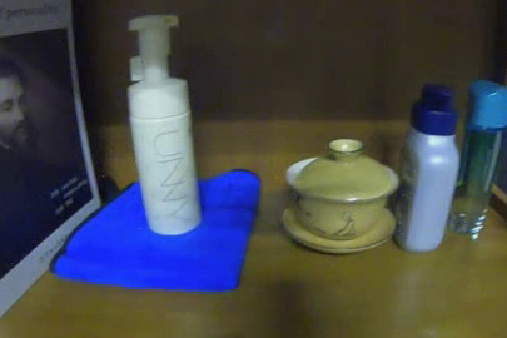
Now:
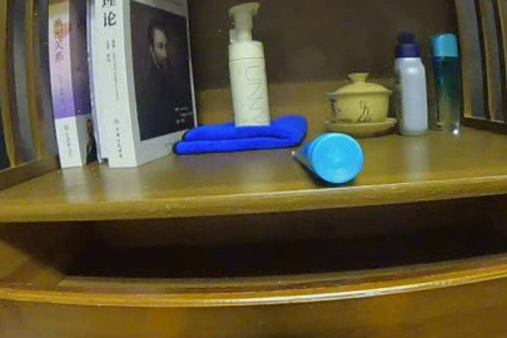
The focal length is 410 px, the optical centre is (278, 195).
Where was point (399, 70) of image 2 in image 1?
[417, 155]
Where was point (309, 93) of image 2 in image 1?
[270, 139]
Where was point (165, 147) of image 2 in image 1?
[40, 264]
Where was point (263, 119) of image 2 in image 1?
[186, 217]
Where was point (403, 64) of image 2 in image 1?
[425, 146]
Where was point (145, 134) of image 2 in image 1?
out of view
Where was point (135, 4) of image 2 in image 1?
out of view
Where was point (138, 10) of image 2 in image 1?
out of view
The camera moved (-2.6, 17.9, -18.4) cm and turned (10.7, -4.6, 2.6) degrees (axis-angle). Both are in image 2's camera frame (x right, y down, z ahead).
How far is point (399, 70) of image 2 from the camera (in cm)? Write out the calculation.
Same point in image 1: (417, 155)
Lens distortion: too large to triangulate
Depth ≈ 44.3 cm
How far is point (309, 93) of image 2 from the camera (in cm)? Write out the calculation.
Same point in image 1: (270, 139)
Lens distortion: too large to triangulate
Depth ≈ 57.3 cm
